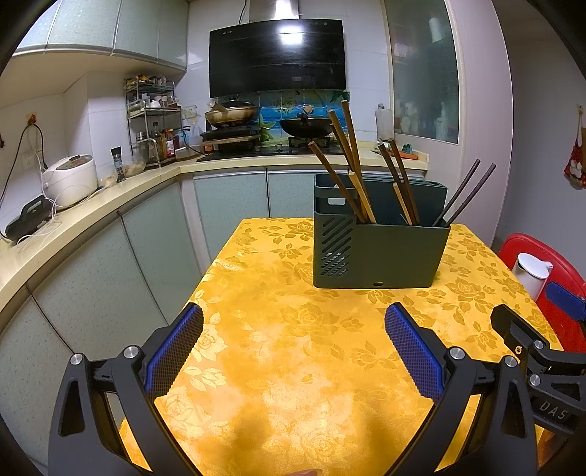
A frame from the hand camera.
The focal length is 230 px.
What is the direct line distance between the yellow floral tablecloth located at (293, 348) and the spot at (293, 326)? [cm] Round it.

4

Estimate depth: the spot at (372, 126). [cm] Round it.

131

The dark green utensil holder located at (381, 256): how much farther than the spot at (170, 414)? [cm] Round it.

15

